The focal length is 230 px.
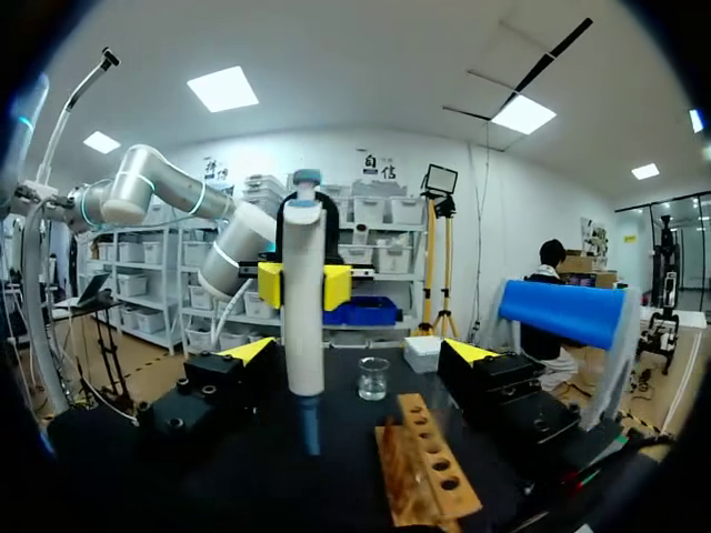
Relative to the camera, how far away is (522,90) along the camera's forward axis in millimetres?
1326

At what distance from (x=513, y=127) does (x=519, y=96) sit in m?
0.592

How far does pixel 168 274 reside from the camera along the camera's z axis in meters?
2.129

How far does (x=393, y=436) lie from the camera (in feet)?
0.799

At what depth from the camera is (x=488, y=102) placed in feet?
5.507

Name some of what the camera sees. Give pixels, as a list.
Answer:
- beaker (374,379)
- pipette (302,301)
- rack (428,468)

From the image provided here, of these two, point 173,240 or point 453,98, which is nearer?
point 453,98

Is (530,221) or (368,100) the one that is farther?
(530,221)

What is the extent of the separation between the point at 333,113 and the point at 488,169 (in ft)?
6.611

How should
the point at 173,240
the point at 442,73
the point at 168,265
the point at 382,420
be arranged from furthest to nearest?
1. the point at 173,240
2. the point at 168,265
3. the point at 442,73
4. the point at 382,420

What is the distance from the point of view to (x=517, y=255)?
255.0 cm

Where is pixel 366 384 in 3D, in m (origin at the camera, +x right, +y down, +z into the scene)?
(0.012, 0.261, 0.437)

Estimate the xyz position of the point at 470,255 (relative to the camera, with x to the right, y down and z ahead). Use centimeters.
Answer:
(127.1, -3.9, 249.3)

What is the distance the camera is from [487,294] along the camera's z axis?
250.4 centimetres

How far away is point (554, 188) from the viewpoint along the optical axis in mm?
2619

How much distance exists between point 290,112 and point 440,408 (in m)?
2.712

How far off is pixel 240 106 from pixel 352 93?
1.162m

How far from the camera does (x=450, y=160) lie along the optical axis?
252.1 centimetres
